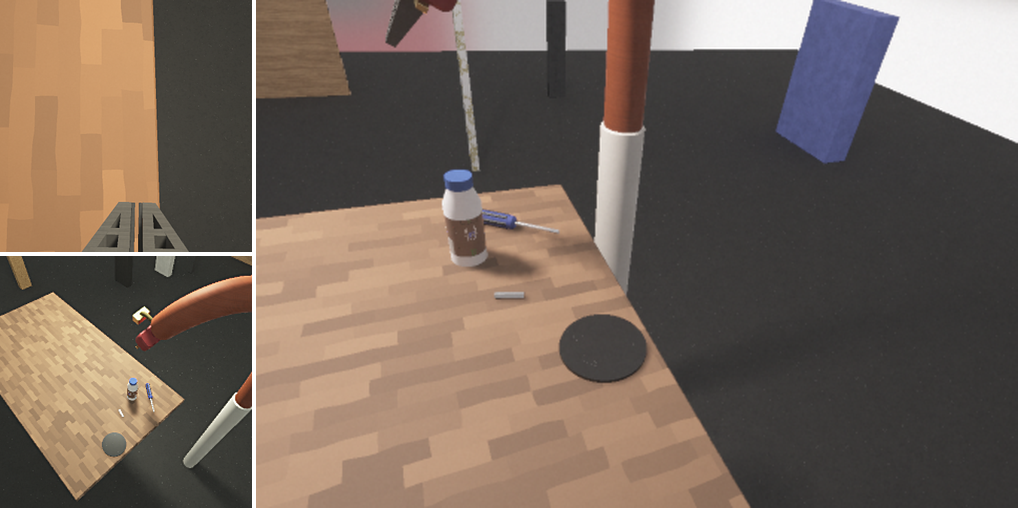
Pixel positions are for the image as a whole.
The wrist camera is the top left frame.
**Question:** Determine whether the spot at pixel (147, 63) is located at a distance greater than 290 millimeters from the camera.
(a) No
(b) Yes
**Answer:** b

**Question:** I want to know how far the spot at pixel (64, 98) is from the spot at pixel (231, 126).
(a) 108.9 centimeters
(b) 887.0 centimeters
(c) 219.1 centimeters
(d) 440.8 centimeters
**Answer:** a

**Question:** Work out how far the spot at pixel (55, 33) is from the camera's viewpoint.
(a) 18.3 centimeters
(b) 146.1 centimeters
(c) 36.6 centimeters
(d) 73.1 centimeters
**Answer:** c

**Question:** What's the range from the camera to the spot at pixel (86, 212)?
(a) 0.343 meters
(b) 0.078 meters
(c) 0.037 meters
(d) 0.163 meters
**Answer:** a

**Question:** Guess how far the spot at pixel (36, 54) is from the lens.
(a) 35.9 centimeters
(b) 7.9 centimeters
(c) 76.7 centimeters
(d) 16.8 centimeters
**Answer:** a

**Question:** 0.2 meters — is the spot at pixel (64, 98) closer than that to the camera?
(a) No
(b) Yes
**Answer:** a

